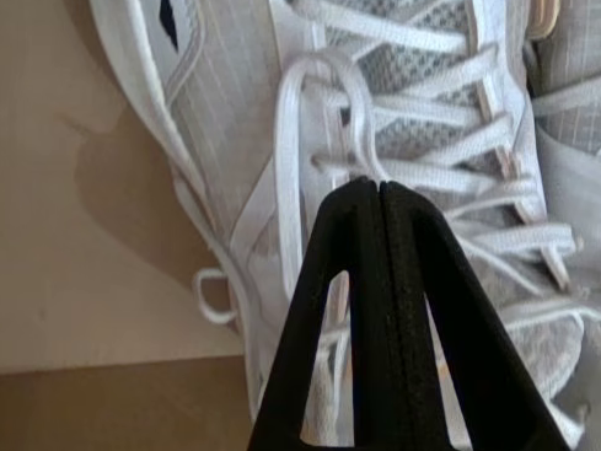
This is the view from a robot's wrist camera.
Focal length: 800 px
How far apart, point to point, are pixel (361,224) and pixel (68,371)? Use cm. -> Best guess: 23.6cm.
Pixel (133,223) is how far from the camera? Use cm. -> Its depth is about 29.6cm.
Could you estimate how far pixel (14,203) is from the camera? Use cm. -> About 27.5cm from the camera.
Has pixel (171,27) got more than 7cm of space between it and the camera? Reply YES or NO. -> YES
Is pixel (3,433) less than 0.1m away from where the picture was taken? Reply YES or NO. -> NO
